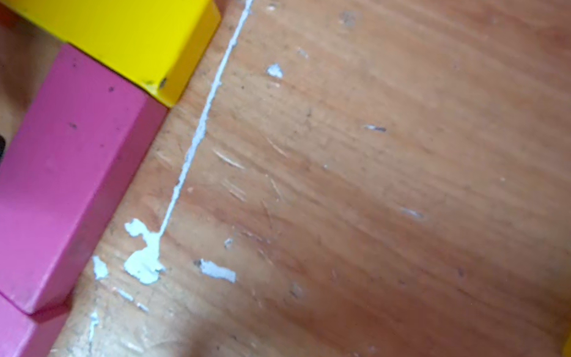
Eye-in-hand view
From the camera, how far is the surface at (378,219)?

10.9 cm

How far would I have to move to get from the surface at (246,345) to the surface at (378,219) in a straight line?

4.7 cm

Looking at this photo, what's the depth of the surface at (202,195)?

11.4 cm

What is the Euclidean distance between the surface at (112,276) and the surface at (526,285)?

10.8 cm

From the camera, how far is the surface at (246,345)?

10.9 cm

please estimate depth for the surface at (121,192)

11.3 cm

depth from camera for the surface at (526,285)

10.5 cm

